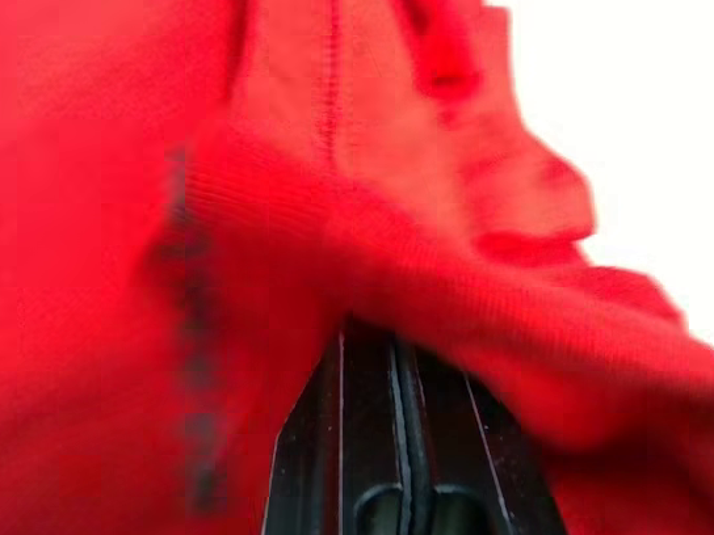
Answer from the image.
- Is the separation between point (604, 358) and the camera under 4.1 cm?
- No
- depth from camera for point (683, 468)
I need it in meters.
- Looks like 0.064 m.
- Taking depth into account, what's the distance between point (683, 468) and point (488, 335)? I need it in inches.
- That's roughly 1.2 in.
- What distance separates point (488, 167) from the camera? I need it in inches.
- 4.7 in, roughly.
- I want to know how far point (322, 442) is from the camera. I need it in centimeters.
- The depth is 6.1 cm.
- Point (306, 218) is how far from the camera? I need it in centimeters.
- Somewhere near 6.7 cm.
